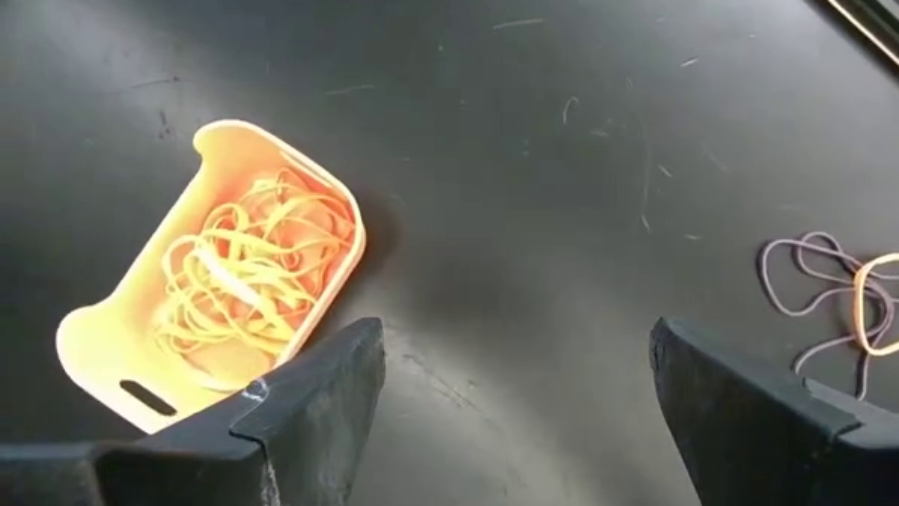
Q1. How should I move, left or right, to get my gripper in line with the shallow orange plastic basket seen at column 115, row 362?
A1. left

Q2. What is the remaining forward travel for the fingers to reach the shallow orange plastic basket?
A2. 12.9 cm

